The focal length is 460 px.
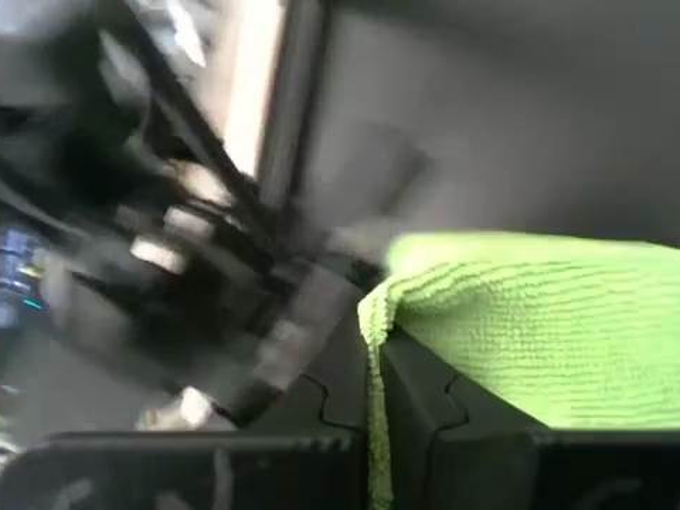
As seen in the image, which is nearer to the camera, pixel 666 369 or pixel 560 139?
pixel 666 369

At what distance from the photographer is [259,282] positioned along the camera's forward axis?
0.543 ft

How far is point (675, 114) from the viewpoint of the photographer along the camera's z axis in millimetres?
182

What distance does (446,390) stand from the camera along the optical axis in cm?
6.9

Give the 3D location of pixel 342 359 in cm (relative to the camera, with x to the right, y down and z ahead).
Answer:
(0.0, 1.8, 8.0)

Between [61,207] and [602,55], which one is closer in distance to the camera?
[61,207]

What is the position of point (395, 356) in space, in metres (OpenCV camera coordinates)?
(0.010, 0.018, 0.082)

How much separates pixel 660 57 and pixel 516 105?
0.06 meters

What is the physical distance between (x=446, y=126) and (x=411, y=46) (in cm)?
6.8

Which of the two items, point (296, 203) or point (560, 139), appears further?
point (296, 203)

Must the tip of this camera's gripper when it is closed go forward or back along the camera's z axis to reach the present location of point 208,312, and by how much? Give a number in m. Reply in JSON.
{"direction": "forward", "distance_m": 0.049}

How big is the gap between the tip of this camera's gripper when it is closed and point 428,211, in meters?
0.19

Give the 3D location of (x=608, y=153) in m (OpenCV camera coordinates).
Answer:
(0.116, -0.044, 0.201)

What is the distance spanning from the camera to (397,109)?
0.31 m

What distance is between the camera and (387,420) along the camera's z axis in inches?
3.37

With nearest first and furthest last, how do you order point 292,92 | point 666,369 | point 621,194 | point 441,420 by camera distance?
point 441,420 < point 666,369 < point 621,194 < point 292,92

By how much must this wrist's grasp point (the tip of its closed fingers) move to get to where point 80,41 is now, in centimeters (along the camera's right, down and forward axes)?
(-8.6, -8.6, 2.8)

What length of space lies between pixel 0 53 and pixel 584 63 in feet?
0.73

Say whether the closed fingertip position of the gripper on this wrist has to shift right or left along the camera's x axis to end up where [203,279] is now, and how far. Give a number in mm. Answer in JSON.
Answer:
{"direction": "left", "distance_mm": 54}

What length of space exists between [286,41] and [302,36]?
0.02 metres

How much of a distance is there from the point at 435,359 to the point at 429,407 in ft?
0.06

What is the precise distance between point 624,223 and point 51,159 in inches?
8.62

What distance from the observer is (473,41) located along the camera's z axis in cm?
26.0

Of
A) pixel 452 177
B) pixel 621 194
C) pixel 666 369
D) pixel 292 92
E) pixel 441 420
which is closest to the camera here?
pixel 441 420

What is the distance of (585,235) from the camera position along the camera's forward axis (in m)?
0.21

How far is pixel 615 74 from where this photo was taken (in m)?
0.20

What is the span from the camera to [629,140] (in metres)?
0.19
